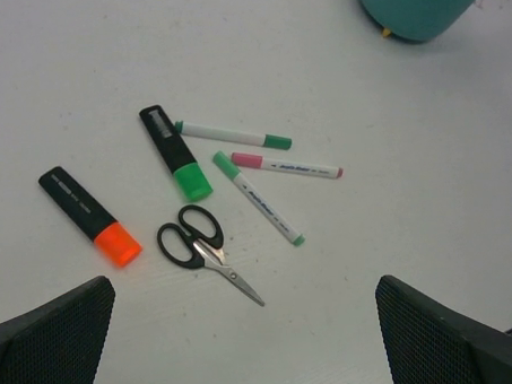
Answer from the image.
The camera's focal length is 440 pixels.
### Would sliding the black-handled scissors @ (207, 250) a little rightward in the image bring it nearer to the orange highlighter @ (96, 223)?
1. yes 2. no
2

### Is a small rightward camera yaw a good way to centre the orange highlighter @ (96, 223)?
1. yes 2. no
2

